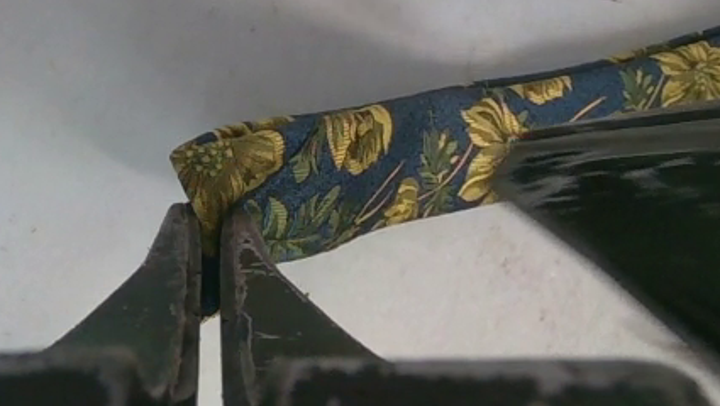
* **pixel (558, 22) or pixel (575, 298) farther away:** pixel (575, 298)
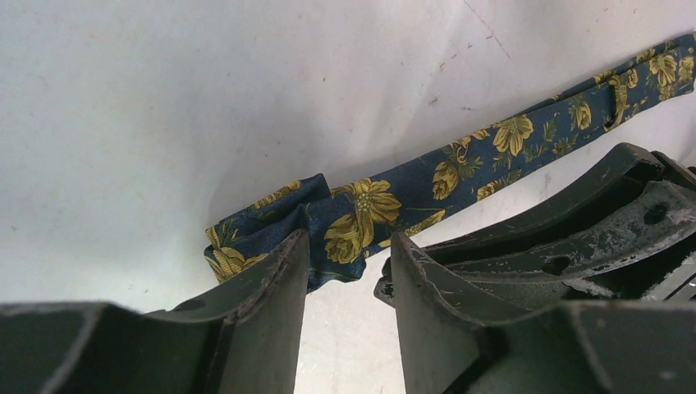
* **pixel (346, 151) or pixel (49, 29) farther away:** pixel (346, 151)
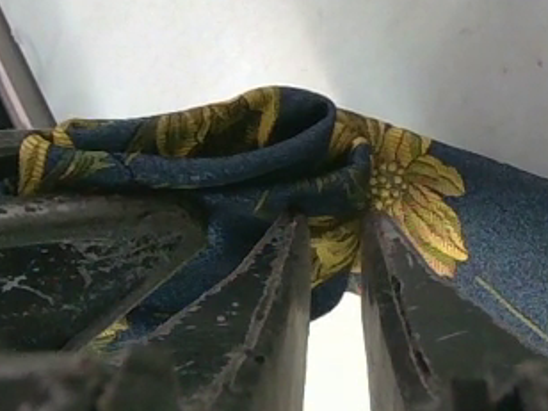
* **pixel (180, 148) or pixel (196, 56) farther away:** pixel (196, 56)
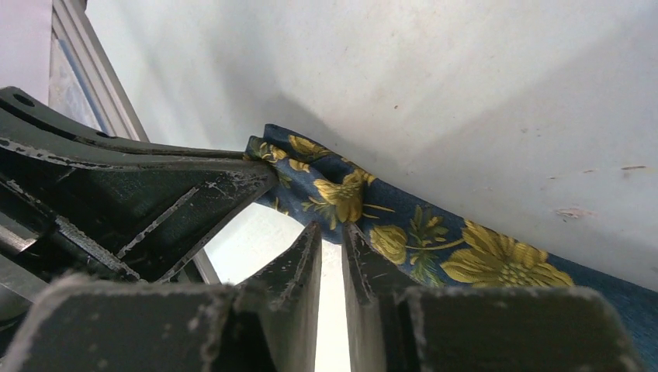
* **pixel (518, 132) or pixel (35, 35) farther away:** pixel (35, 35)
